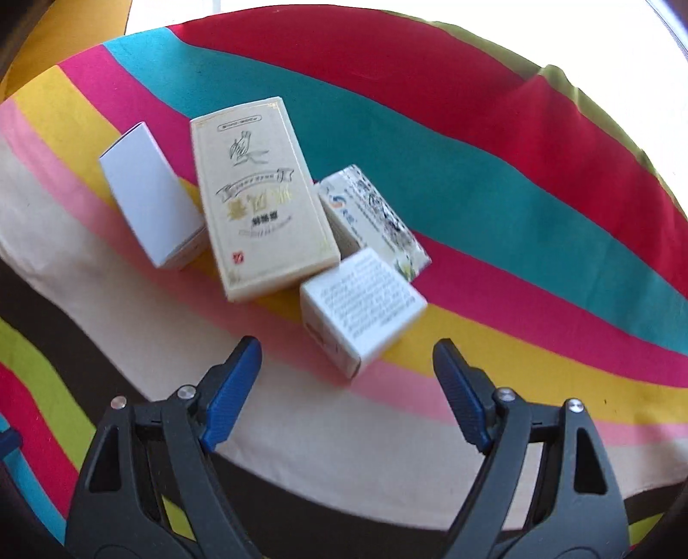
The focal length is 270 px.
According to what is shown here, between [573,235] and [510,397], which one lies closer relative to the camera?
[510,397]

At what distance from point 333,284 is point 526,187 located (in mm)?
128

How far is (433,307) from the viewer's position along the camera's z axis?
146 mm

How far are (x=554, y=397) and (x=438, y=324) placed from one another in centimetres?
10.8

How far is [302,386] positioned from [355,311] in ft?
0.16

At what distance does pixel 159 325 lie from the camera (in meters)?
0.12

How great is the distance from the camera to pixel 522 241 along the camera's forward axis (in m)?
0.14

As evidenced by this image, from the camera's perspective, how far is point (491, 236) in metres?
0.14

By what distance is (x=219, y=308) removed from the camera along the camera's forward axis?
0.13 metres

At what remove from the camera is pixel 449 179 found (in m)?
0.14

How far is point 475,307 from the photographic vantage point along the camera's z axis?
14.5 centimetres

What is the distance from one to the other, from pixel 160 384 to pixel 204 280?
64 mm

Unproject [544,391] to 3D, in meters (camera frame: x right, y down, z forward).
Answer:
(0.130, 0.079, 0.125)

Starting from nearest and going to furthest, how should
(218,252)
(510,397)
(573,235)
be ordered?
(510,397)
(218,252)
(573,235)

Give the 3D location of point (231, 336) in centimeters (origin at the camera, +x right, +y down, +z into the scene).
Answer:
(-5.9, 3.3, 12.2)

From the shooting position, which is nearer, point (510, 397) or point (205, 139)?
point (510, 397)

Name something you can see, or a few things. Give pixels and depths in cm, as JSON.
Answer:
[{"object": "small white box", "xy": [366, 305], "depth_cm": 10.1}, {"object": "striped cloth", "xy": [516, 207], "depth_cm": 13.0}]

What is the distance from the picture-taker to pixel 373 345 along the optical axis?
9.4 cm
